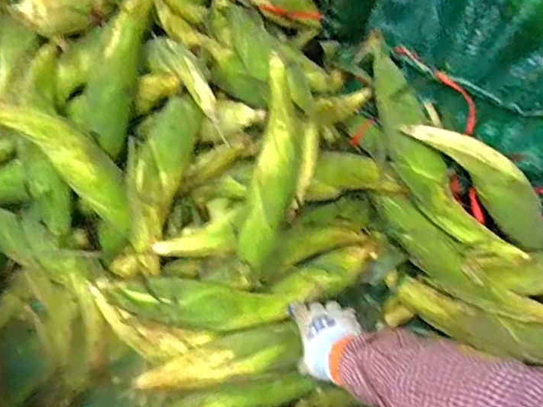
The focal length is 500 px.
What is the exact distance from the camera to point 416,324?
84.7cm

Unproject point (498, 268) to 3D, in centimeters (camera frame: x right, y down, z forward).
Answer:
(36.1, 10.4, 81.6)

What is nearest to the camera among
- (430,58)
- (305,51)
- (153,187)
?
(153,187)

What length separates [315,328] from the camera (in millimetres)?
682

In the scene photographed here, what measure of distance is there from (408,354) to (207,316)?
0.339 metres

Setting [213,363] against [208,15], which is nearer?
[213,363]

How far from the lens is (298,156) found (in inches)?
31.76

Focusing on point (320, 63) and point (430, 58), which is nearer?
point (430, 58)

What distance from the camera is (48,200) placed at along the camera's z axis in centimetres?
80.4

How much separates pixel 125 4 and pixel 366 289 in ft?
2.082

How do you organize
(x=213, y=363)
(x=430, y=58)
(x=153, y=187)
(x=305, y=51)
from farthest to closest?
(x=305, y=51)
(x=430, y=58)
(x=153, y=187)
(x=213, y=363)

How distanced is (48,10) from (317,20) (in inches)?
18.75

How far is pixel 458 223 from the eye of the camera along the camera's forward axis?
0.806m

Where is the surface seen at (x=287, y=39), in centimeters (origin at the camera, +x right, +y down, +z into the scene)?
(3.1, -32.3, 100.1)

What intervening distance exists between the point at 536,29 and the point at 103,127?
73.3 centimetres

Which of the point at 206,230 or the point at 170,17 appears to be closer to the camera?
the point at 206,230

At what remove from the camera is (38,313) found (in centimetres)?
86.3

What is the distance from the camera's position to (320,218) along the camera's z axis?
0.919m

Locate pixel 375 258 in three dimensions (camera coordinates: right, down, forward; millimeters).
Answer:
(181, 97, 887)

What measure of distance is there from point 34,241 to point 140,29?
40.0cm

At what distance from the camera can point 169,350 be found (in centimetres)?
78.3

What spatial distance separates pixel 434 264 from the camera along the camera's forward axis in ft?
2.766

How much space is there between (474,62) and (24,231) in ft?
2.608
